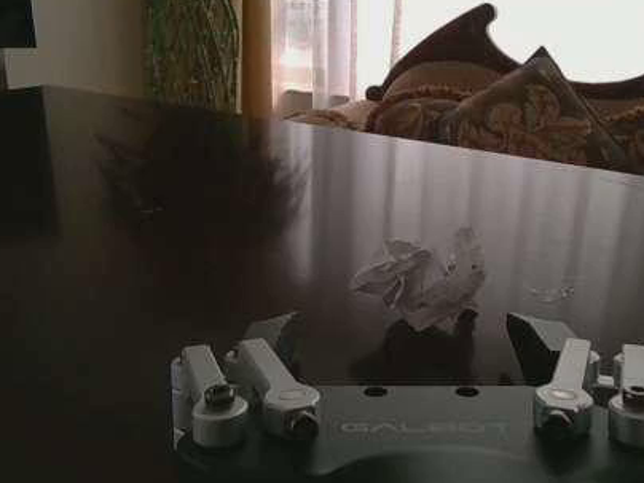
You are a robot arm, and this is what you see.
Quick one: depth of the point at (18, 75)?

Roughly 234.7 cm.

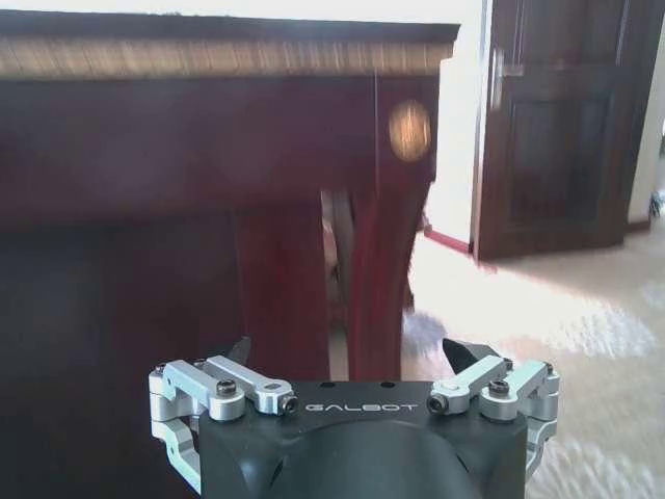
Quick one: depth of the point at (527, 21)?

Roughly 172.1 cm.

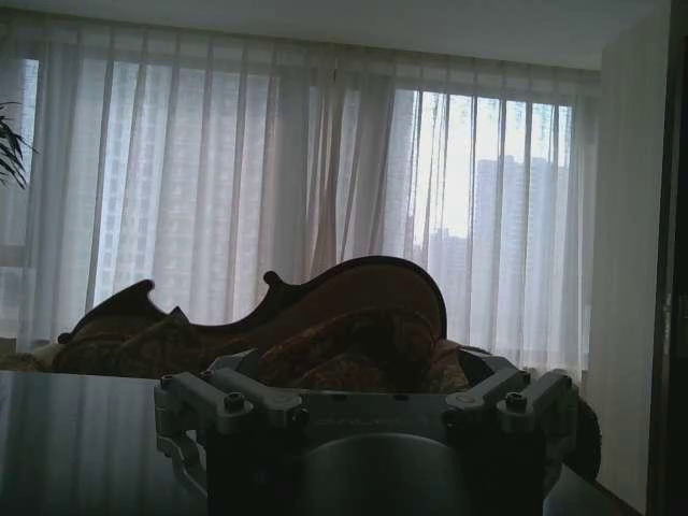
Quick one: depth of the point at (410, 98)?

Roughly 252.2 cm.

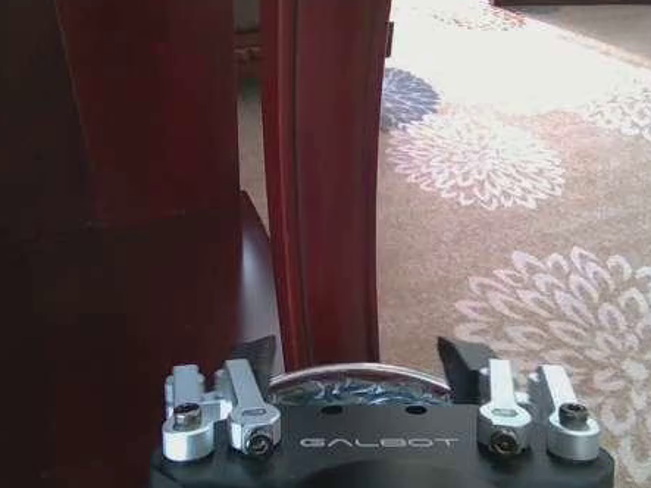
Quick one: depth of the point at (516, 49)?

Roughly 152.4 cm.

